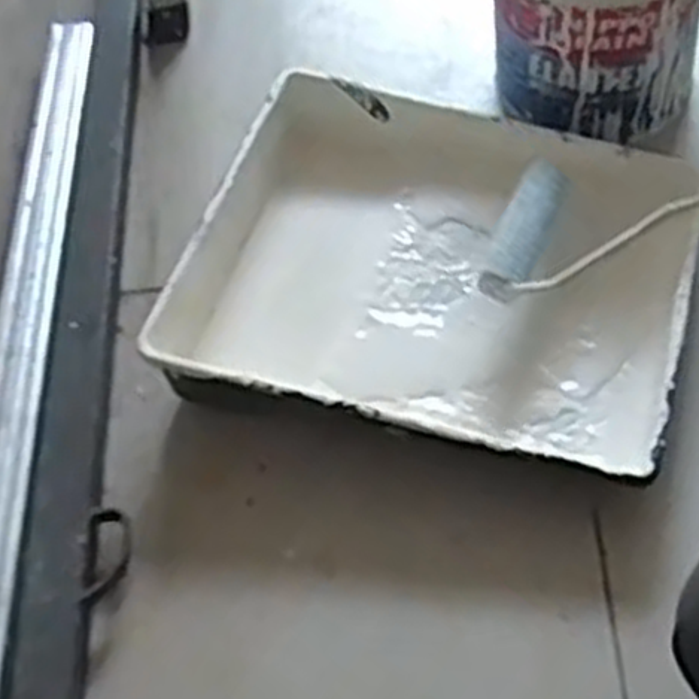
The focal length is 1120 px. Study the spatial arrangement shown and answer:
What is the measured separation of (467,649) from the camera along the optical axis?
2.366ft

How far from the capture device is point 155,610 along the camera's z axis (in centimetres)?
76.9

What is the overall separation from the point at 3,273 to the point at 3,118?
154 millimetres

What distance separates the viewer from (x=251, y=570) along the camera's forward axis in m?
0.776

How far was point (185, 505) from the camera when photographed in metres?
0.810

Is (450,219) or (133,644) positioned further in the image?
(450,219)

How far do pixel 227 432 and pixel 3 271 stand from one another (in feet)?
0.681

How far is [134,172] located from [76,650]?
1.354 feet

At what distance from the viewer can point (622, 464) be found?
0.720m

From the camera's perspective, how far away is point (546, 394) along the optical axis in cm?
79.0

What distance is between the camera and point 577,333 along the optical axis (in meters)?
0.806

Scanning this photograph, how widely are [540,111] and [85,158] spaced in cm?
37.7

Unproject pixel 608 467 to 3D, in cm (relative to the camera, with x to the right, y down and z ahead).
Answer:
(16.8, 7.6, 72.2)

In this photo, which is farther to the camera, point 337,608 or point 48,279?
point 48,279

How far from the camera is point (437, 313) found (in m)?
0.836

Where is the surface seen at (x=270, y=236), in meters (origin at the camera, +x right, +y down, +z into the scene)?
(-0.060, -0.090, 0.887)

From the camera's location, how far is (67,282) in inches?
34.41

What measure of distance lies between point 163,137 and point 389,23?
0.236 metres

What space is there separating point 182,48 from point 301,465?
452 millimetres

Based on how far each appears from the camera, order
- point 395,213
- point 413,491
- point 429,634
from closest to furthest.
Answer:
1. point 429,634
2. point 413,491
3. point 395,213

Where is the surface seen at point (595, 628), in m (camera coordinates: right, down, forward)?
(0.156, 0.173, 0.717)

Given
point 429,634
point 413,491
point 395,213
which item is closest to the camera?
point 429,634
